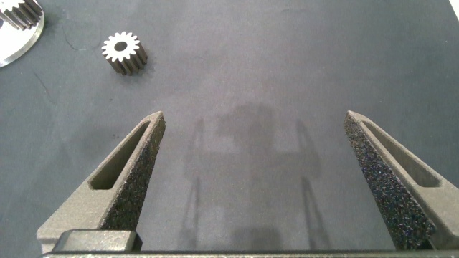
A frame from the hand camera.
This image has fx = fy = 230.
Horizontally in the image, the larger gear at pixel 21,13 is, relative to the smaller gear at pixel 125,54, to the left.
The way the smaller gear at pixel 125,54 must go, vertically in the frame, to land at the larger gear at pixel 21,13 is up.
